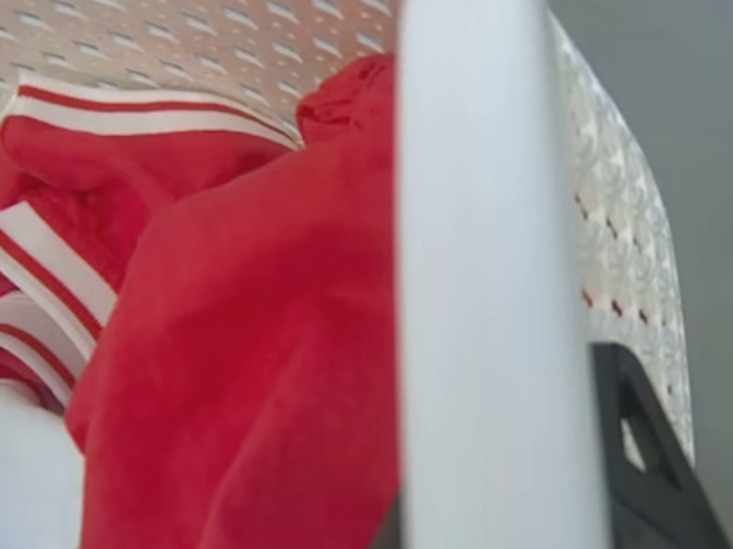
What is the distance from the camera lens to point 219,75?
20.3 centimetres

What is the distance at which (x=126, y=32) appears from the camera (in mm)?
198

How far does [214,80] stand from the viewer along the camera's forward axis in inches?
8.05

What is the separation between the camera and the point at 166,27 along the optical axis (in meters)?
0.19

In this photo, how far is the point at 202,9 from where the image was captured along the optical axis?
0.615 ft

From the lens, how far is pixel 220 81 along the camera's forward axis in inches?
8.06

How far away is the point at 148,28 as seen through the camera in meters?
0.20
